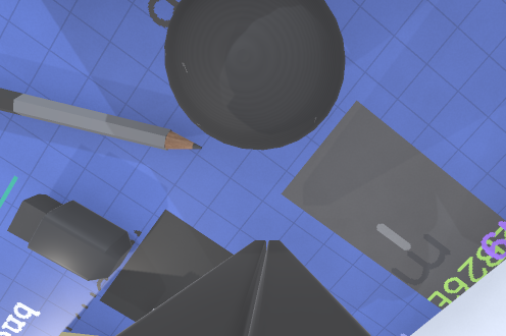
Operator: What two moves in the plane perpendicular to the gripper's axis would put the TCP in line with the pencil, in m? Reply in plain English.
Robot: Getting the TCP in line with the pencil takes 0.078 m to the left and 0.058 m up.
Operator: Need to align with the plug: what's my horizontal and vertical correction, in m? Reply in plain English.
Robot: The alignment correction needed for the plug in the tool frame is 0.082 m to the left and 0.008 m up.
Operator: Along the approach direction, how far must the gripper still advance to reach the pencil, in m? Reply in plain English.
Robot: The approach depth from the fingertips to the pencil is about 0.006 m.
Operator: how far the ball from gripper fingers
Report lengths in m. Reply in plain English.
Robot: The separation between the fingertips and the ball measures 0.088 m.
